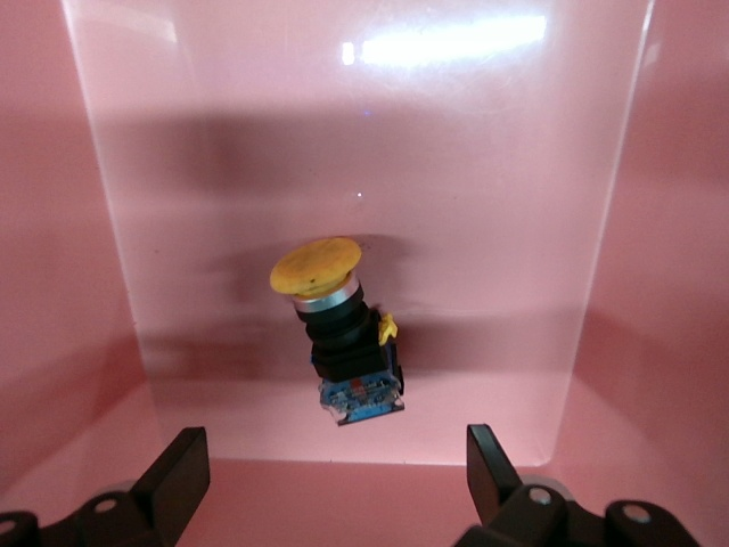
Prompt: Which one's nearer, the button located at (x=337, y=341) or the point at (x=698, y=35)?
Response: point at (x=698, y=35)

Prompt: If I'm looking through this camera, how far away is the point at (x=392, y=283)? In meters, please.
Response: 0.201

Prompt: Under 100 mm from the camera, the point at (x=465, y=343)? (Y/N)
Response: N

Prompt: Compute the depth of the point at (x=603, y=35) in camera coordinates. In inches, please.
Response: 6.2

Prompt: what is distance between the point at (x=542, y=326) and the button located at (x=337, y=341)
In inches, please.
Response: 3.8

